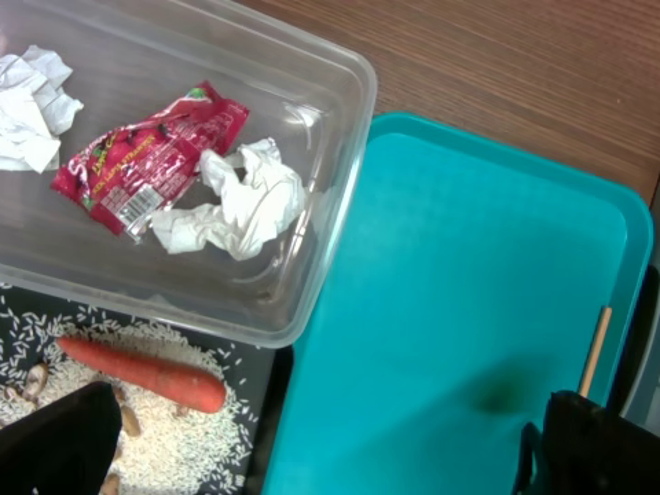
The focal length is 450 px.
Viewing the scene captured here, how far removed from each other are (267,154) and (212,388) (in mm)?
181

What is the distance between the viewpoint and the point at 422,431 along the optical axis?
39.9 centimetres

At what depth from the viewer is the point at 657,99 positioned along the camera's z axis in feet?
1.378

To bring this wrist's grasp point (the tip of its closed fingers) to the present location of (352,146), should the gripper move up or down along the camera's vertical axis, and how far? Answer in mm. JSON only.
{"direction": "up", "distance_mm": 95}

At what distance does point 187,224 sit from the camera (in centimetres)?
33.2

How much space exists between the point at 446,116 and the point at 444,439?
28.8 centimetres

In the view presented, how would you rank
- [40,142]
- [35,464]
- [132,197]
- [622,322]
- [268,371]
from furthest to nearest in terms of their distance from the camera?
[622,322], [268,371], [132,197], [40,142], [35,464]

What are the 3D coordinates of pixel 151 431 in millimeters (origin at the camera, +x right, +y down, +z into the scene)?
(-142, 146, 354)

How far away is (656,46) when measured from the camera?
1.363 ft

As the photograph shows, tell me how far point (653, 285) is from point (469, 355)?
0.181 metres

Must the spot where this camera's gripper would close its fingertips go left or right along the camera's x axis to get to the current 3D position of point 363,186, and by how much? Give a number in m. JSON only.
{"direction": "right", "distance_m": 0.029}

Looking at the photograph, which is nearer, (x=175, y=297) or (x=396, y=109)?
(x=175, y=297)

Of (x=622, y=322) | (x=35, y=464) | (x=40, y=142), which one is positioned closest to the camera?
(x=35, y=464)

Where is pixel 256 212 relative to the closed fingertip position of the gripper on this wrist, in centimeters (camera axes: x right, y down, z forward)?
(-5.2, -5.9, 22.2)

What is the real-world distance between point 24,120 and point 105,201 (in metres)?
0.069

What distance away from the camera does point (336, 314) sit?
37.9 cm

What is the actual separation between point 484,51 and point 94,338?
0.401 metres

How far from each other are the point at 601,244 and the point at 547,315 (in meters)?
0.085

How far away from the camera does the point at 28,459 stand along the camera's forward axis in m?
0.068

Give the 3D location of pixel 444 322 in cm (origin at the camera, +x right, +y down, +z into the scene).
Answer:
(10.2, 6.7, 39.6)

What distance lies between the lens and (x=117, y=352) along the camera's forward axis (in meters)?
0.339

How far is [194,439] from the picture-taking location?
0.361 metres

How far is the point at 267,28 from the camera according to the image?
0.259 metres

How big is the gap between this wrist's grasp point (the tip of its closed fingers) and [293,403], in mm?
298

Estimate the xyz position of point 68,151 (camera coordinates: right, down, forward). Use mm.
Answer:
(-195, -71, 331)

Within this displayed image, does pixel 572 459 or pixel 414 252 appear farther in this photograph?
pixel 414 252

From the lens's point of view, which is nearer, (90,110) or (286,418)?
(90,110)
